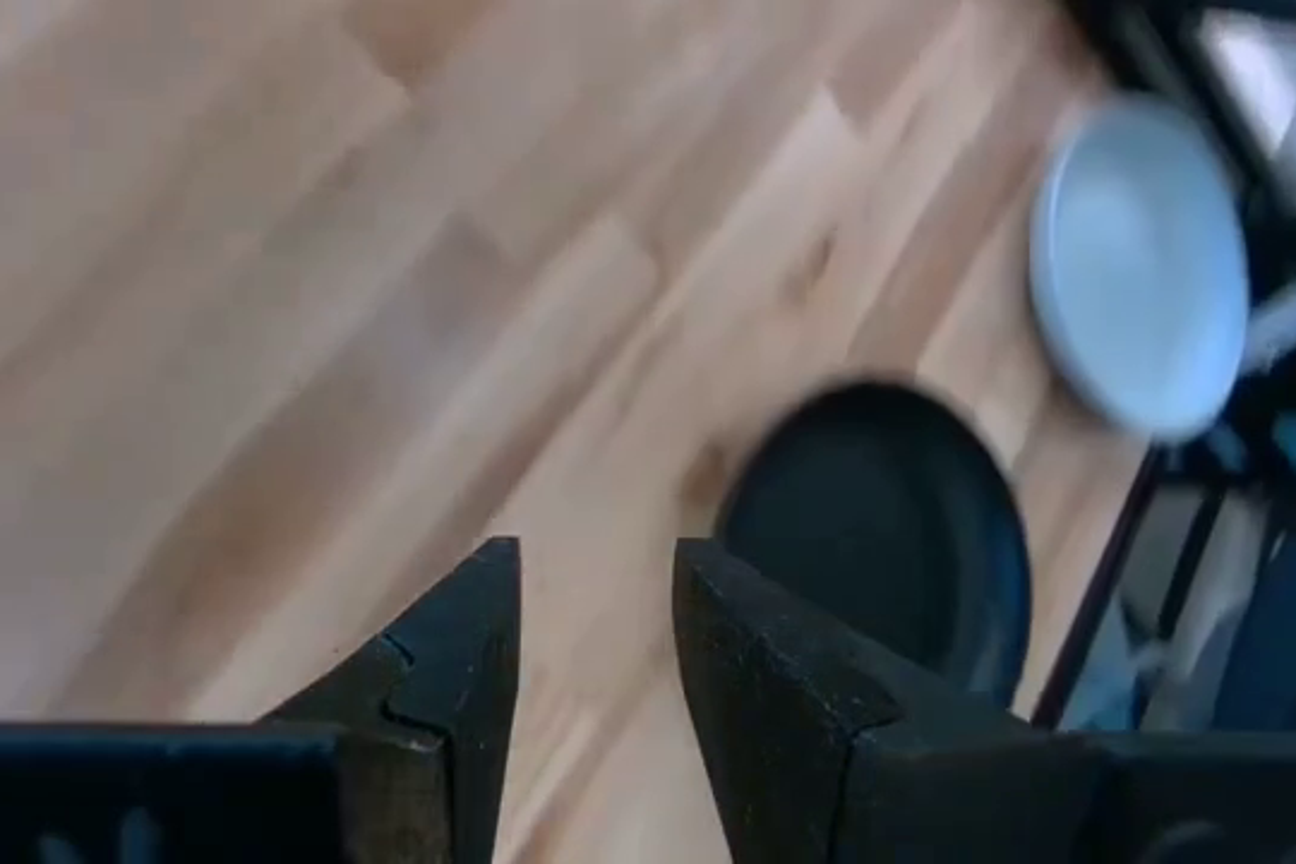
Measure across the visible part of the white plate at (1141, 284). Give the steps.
Physical span ≈ 20.5 cm
Edges: (1124, 100), (1152, 435)
Apparent span = √((1152 - 1124)² + (435 - 100)²) = 336 px
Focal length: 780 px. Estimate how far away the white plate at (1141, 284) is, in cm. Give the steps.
Depth = focal length · physical span / apparent span = 780 · 20.5 / 336 = 47.6 cm
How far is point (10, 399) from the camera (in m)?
0.237
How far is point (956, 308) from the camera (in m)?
0.422
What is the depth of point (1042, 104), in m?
0.468
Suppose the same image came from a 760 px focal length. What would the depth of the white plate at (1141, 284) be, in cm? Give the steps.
Depth = focal length · physical span / apparent span = 760 · 20.5 / 336 = 46.4 cm
